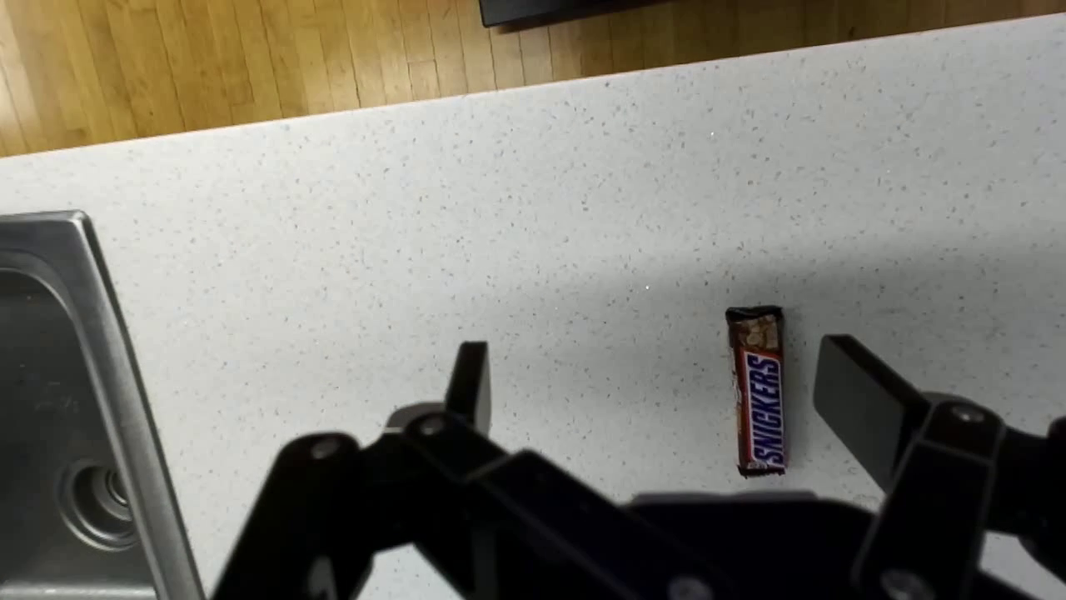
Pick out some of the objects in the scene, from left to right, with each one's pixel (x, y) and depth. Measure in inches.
stainless steel sink: [88, 506], 27.8 in
black object: [495, 522], 3.5 in
snickers candy bar: [754, 334], 14.7 in

